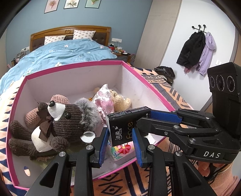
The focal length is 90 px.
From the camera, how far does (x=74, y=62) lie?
64.4 centimetres

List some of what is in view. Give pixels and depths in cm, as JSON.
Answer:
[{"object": "black packet", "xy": [123, 128], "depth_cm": 12.0}, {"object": "bed", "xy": [60, 52], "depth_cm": 67.6}]

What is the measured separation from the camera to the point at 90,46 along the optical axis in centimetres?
118.3

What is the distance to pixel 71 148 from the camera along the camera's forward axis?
0.112 meters

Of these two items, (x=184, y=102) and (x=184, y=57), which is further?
(x=184, y=57)

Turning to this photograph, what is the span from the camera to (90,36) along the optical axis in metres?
1.265

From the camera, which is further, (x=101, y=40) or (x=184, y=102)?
(x=101, y=40)

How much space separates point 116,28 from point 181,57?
1.473 m

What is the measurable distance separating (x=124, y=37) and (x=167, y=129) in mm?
2318

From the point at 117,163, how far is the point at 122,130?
9.4 cm

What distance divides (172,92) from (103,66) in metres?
0.379

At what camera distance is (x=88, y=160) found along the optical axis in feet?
0.205

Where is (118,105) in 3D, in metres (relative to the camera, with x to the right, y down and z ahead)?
(-0.008, -0.003, 0.224)

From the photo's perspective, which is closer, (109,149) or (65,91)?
(109,149)

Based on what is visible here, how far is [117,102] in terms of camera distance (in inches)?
8.64

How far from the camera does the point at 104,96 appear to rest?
0.204 meters

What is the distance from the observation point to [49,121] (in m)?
0.094

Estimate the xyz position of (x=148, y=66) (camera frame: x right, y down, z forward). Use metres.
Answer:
(0.628, -0.913, 1.909)
